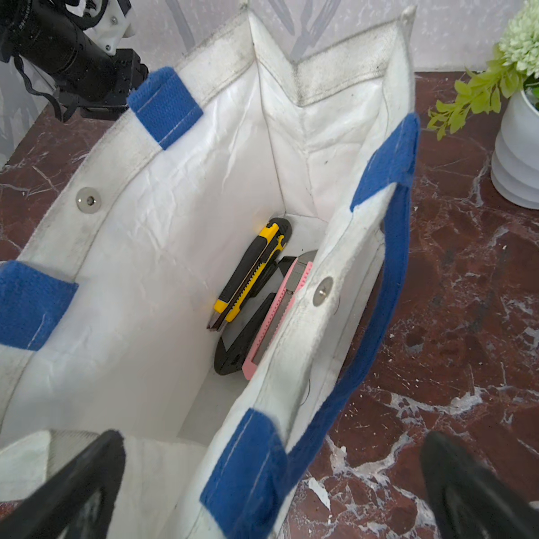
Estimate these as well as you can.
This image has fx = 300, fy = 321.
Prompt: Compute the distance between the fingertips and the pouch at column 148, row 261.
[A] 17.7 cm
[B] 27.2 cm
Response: A

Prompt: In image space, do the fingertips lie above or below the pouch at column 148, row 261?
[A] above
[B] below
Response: B

